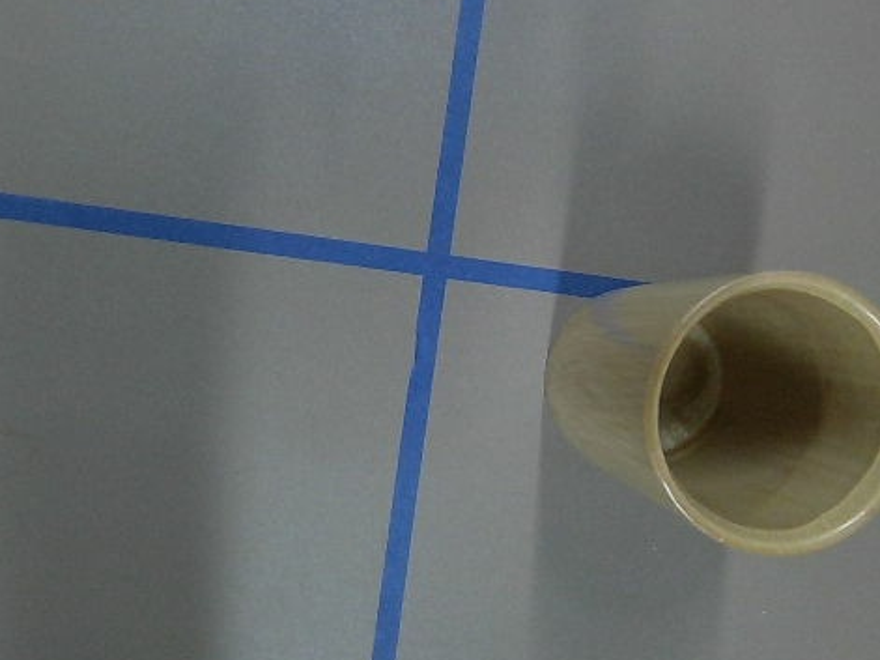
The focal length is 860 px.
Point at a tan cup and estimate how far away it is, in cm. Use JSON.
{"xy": [752, 402], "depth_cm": 35.1}
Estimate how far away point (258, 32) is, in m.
0.360
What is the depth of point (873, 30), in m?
0.390
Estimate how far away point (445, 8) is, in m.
0.369
